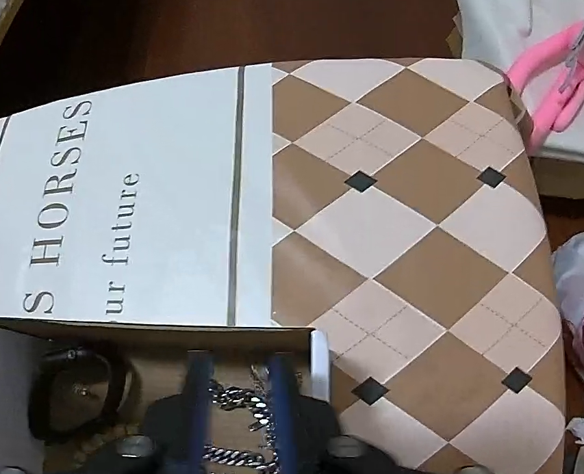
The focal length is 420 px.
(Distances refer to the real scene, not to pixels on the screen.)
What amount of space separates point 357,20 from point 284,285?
0.880 meters

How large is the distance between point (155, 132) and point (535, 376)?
11.35 inches

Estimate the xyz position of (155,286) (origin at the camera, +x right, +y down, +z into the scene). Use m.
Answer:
(-0.081, 0.029, 0.240)

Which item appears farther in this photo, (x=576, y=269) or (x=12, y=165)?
(x=576, y=269)

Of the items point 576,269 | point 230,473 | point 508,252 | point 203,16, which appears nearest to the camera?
point 230,473

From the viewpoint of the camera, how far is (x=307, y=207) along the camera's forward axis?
247mm

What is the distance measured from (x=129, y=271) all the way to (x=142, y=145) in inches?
3.66

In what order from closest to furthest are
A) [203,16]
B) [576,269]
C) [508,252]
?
[508,252] < [576,269] < [203,16]

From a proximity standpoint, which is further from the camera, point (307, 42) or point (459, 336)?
point (307, 42)

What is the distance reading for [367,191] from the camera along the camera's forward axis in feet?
0.809

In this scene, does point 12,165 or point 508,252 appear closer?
point 508,252

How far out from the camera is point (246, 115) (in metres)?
0.277

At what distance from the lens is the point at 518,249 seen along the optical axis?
22.3cm

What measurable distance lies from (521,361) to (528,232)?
75 mm

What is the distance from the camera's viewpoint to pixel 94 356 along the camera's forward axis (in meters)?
0.198

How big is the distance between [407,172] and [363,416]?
142mm

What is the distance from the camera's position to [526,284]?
215mm

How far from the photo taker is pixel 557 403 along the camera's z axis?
18.9 cm

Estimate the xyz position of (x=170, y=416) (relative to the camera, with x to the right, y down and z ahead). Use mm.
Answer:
(-27, 41, 88)

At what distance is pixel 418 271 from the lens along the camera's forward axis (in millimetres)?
226

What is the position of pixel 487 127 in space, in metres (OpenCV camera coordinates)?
(0.131, -0.073, 0.254)

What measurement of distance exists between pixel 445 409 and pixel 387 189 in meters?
0.129

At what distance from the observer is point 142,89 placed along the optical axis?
0.984ft
